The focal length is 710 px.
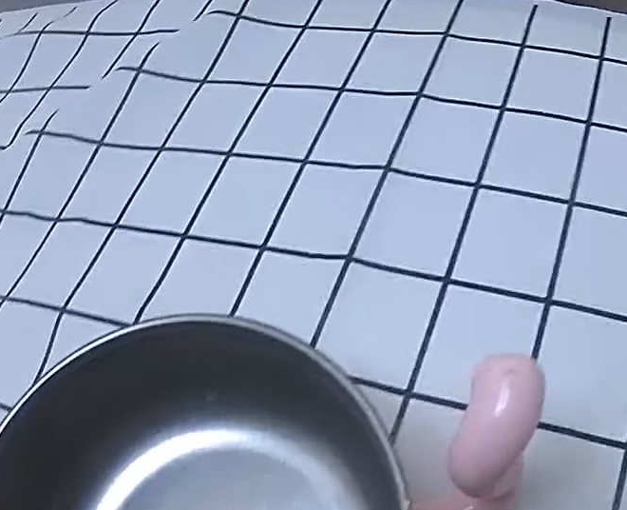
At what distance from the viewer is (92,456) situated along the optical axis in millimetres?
186

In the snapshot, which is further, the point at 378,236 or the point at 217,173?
the point at 217,173

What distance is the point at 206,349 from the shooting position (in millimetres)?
181

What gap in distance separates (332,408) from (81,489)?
0.255ft

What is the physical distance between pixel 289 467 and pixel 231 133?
7.97 inches

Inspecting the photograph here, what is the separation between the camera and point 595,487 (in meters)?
0.207

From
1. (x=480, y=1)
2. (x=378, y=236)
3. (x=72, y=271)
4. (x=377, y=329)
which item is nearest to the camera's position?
(x=377, y=329)

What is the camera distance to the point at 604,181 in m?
0.277

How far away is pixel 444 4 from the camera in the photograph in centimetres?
36.8

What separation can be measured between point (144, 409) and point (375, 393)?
89mm

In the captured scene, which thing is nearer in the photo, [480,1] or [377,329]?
[377,329]

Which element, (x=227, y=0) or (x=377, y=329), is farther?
(x=227, y=0)

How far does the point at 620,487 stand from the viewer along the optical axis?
0.205 m

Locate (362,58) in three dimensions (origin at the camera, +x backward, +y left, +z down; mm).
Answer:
(-354, -23, -102)

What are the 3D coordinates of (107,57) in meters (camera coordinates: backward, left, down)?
(-0.415, 0.126, -0.125)

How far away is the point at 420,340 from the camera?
253 mm

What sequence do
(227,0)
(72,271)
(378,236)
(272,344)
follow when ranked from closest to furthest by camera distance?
(272,344)
(378,236)
(72,271)
(227,0)

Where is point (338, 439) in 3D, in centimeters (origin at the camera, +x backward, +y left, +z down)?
(-17.1, -0.6, 4.5)

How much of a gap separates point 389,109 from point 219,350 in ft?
0.599

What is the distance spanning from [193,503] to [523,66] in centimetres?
25.4

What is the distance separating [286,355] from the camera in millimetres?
171

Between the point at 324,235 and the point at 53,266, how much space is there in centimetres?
13.1

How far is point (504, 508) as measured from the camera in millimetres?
210
